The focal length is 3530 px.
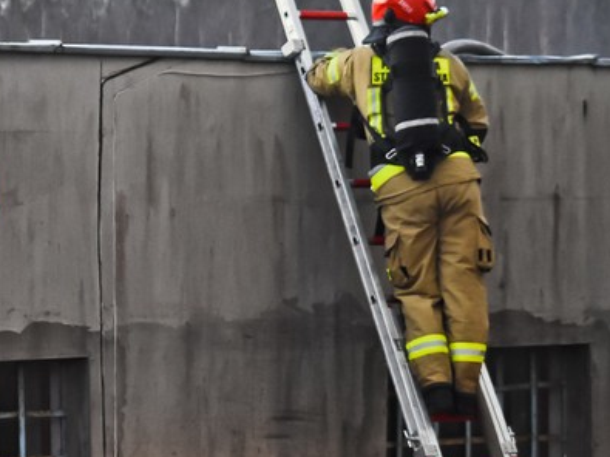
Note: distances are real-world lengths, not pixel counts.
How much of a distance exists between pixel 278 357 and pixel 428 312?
4.73 ft

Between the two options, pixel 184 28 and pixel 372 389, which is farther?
pixel 184 28

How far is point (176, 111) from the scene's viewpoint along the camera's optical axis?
613 inches

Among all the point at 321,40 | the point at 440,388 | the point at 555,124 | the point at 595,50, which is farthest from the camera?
the point at 595,50

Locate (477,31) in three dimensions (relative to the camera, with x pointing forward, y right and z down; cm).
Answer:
(2824, 138, -157)

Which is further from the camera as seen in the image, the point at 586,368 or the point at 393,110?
the point at 586,368

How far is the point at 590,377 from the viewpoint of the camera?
57.0ft

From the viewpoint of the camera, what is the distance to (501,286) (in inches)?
668

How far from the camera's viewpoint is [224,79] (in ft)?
51.7

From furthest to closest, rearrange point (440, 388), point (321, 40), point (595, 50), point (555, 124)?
point (595, 50) → point (321, 40) → point (555, 124) → point (440, 388)

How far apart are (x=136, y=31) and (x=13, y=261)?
34.3 feet

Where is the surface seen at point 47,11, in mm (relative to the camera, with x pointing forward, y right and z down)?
(26738, -1958, -1648)

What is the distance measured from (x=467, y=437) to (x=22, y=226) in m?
3.14

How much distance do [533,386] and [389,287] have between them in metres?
1.58

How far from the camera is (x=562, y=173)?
17.3 meters

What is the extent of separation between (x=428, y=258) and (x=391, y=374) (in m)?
0.62

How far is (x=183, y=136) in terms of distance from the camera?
15.6 m

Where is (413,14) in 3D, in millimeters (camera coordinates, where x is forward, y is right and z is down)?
(14787, 452, -895)

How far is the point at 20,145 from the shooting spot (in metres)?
14.9

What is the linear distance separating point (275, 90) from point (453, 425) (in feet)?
7.10

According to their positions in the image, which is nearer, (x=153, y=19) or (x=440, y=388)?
(x=440, y=388)

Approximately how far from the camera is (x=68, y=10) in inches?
1048

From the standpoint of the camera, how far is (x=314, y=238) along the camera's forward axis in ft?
52.9
